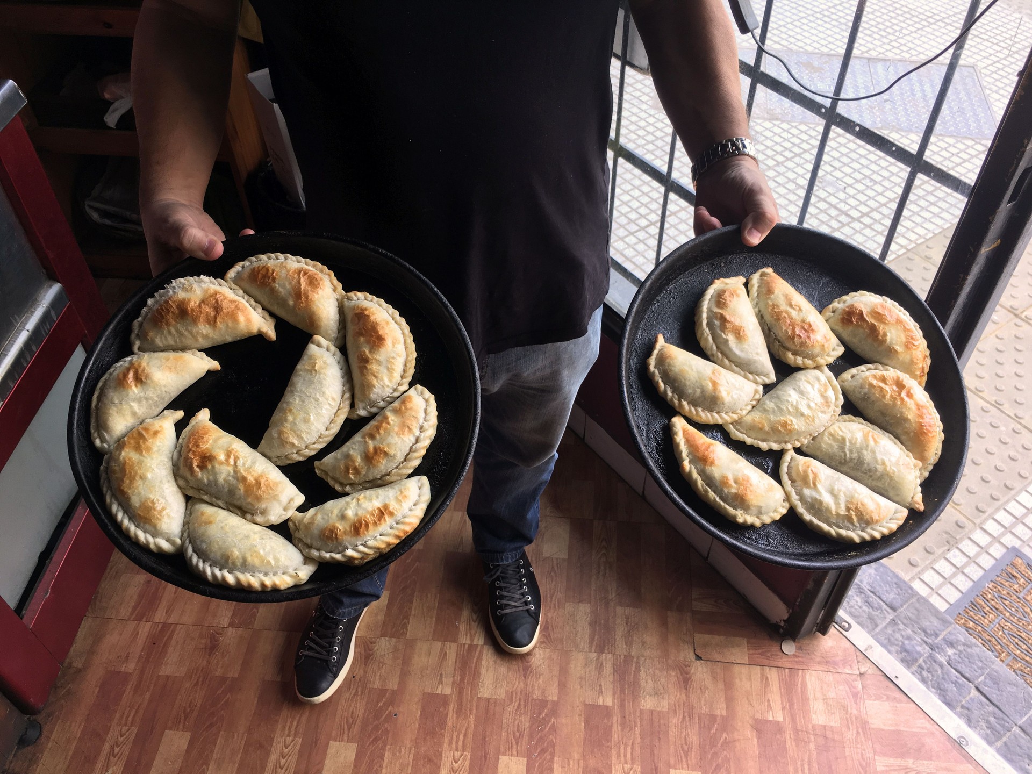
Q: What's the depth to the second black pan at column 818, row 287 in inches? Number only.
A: 39.4
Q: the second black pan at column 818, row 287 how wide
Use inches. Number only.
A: 14.0
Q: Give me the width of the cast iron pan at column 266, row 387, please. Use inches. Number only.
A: 15.4
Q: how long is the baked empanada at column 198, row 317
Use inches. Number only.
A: 5.0
